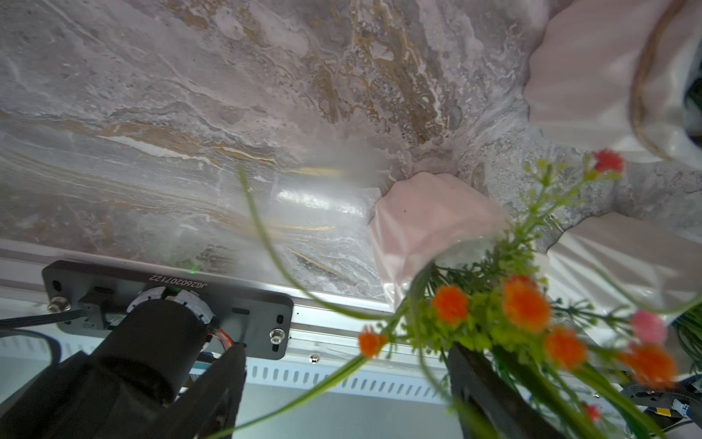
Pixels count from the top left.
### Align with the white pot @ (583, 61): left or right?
right

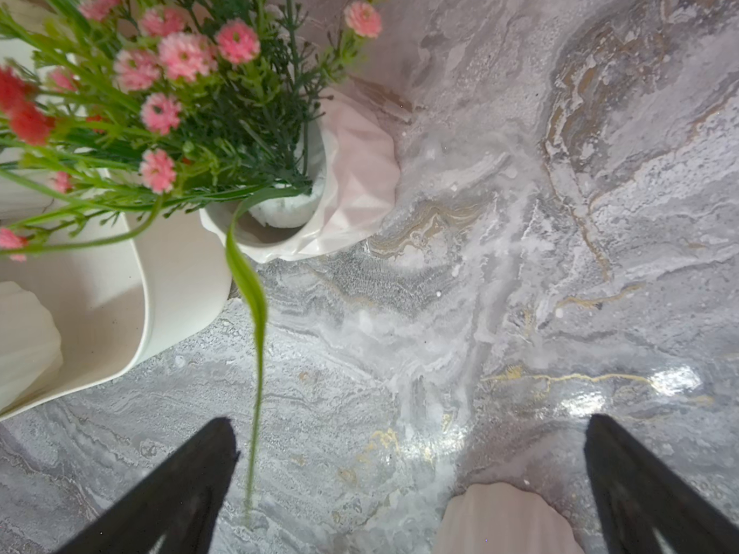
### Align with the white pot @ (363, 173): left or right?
left

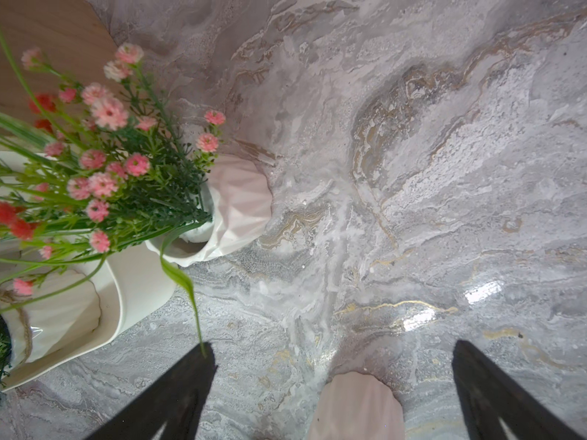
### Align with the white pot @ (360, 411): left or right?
right

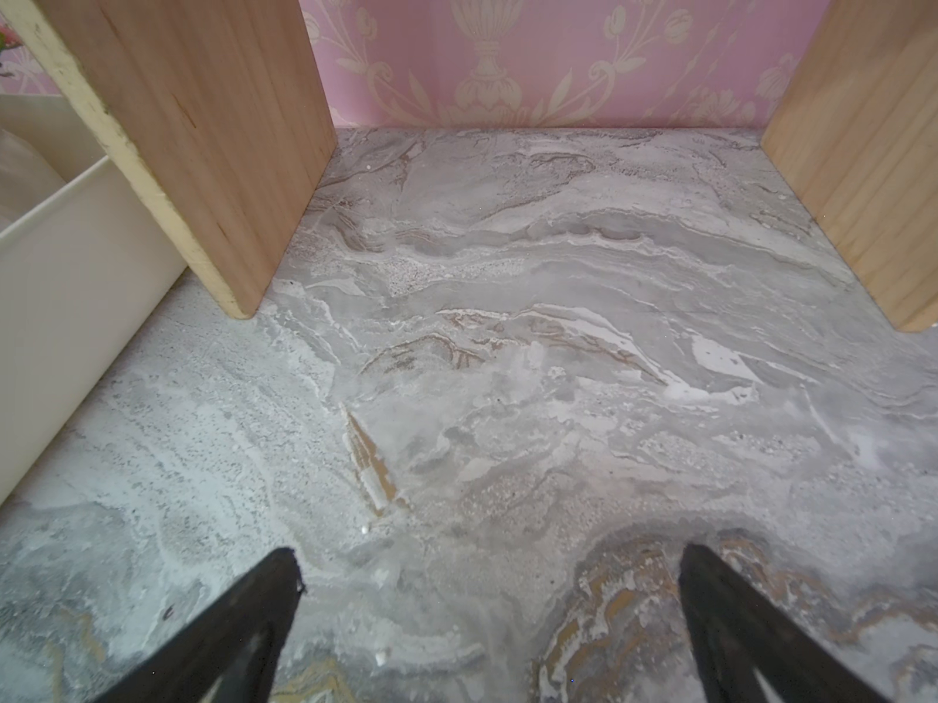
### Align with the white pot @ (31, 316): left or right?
left

